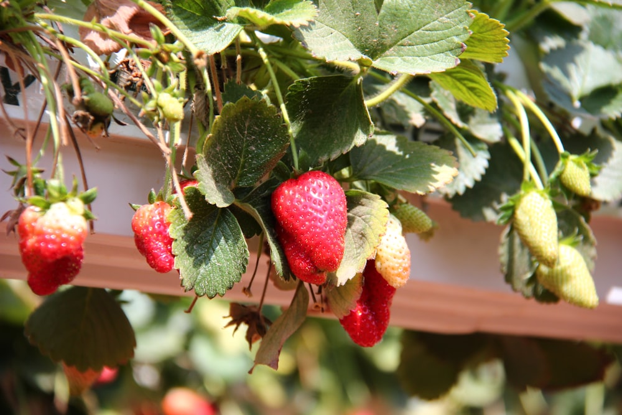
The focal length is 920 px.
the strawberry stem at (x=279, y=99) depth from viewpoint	37.3 cm.
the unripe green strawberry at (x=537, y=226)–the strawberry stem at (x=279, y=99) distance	13.5 cm.
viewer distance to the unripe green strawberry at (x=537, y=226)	41.9 cm.
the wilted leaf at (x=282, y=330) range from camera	38.9 cm.
